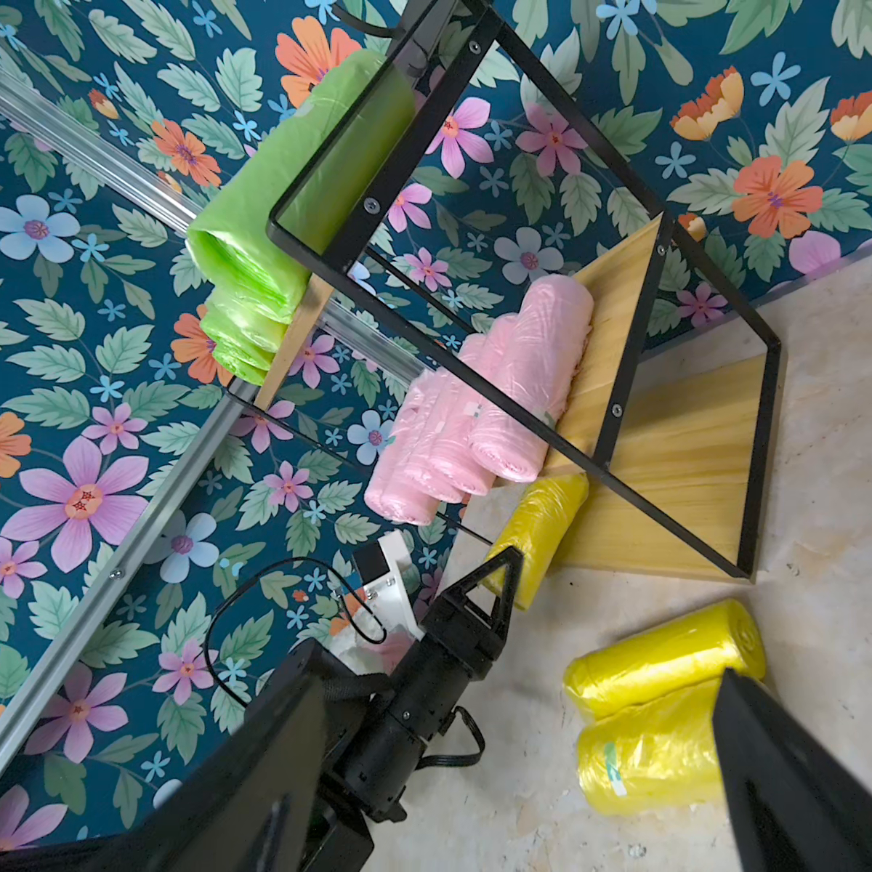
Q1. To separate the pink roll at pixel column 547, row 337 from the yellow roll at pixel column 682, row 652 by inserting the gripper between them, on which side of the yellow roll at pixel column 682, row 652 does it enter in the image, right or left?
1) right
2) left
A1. 2

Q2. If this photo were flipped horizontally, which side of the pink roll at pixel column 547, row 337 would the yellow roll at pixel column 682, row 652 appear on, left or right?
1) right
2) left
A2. 2

